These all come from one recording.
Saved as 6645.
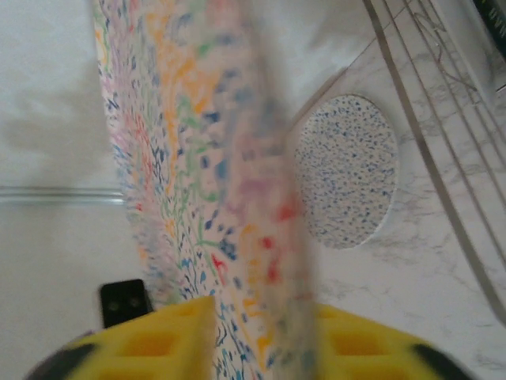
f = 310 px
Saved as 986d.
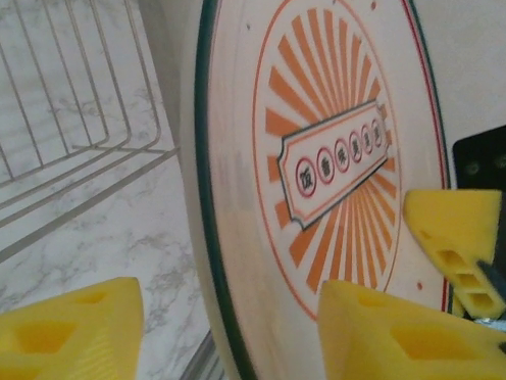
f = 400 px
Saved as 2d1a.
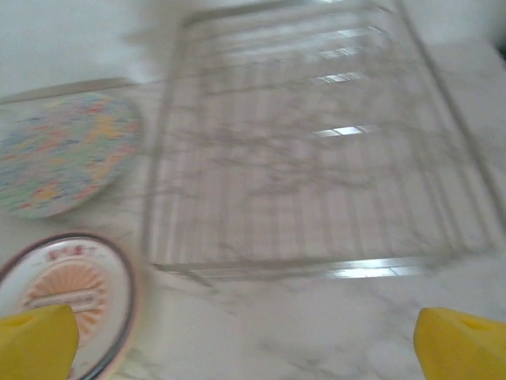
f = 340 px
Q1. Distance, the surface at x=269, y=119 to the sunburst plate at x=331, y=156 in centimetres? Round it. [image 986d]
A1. Looks like 4 cm.

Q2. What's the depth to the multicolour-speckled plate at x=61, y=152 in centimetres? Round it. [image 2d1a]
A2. The camera is 54 cm from the multicolour-speckled plate at x=61, y=152.

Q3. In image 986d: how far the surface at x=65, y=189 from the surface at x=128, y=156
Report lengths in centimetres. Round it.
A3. I'd say 10 cm.

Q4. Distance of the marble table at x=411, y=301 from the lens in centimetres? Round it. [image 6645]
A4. Close to 41 cm.

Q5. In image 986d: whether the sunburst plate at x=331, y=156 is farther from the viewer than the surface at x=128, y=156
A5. Nope

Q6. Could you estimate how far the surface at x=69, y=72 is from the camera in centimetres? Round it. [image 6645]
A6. About 43 cm from the camera.

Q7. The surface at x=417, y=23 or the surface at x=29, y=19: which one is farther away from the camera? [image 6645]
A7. The surface at x=417, y=23, I'd say.

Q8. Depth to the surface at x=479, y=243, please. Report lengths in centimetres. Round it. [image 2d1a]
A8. 38 cm.

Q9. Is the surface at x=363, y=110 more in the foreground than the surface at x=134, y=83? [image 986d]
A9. Yep

